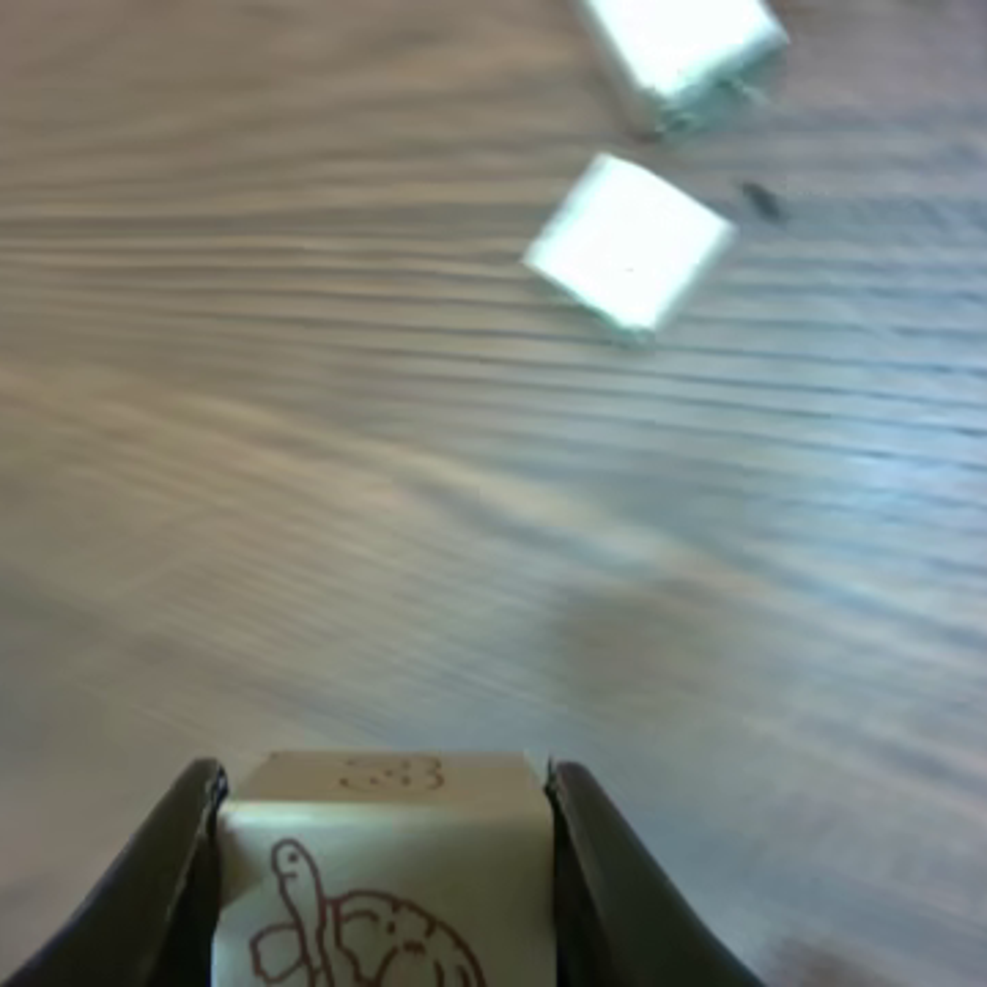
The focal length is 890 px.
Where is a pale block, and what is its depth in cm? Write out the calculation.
Position in the image: (382, 845)
Endpoints: (223, 870), (549, 870)
Size in pixels = 549 - 223 = 326 px
Physical size ~ 3.1 cm
Depth = focal length * physical size / size in pixels = 890 * 3.1 / 326 = 8.5 cm
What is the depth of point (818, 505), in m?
0.21
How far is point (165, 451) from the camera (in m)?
0.28
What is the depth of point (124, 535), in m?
0.28
